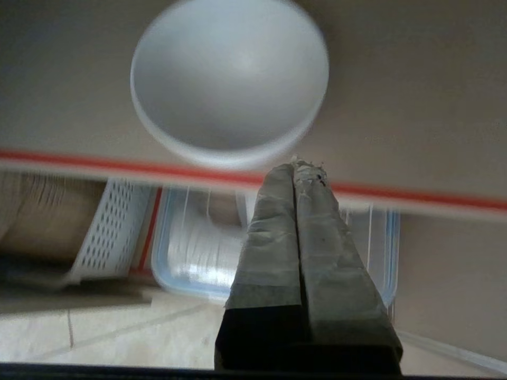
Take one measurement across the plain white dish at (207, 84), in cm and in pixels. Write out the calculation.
Real size ≈ 11.8 cm
Edges: (130, 84), (327, 84)
Apparent size = 327 - 130 = 197 px
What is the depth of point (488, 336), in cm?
26.2
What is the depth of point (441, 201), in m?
0.23
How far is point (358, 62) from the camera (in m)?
0.28
